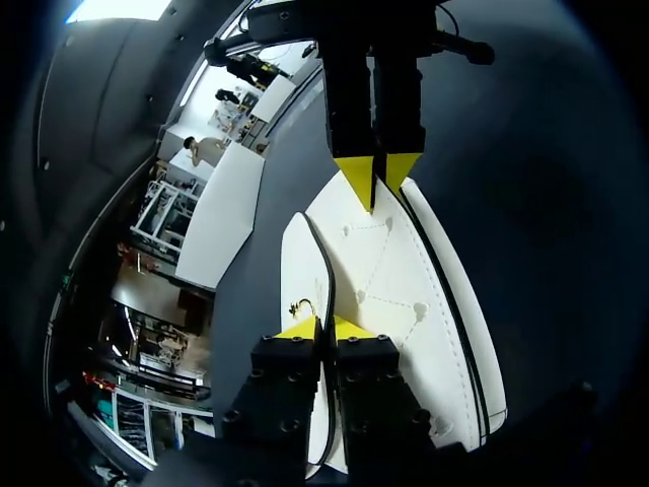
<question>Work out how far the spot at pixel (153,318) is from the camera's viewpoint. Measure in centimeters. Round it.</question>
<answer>295 centimeters</answer>
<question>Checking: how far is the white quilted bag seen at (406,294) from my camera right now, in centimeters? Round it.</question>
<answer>10 centimeters</answer>
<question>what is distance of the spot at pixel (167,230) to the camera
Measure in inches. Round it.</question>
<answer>117 inches</answer>
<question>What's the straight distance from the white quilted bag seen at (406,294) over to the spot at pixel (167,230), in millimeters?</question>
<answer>3964 millimeters</answer>
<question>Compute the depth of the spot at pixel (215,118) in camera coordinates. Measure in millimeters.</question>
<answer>4411 millimeters</answer>
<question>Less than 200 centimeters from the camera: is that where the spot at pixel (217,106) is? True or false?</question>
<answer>false</answer>
